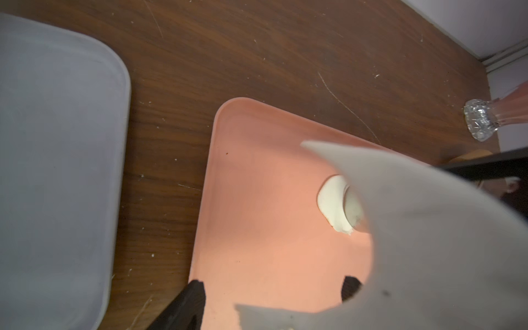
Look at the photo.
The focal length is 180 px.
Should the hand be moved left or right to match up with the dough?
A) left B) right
B)
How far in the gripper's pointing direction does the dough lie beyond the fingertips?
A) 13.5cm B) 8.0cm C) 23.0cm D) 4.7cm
A)
